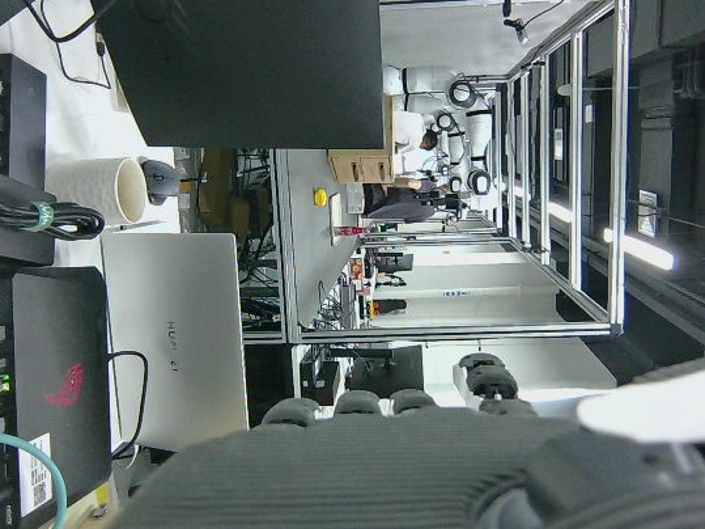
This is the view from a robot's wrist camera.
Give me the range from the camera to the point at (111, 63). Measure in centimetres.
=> 79.3
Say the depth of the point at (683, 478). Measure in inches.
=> 2.8
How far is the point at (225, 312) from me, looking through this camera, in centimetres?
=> 84.4
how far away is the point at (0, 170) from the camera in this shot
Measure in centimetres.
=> 67.1
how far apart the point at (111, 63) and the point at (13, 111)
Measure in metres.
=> 0.161
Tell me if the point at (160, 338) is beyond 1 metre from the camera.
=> no
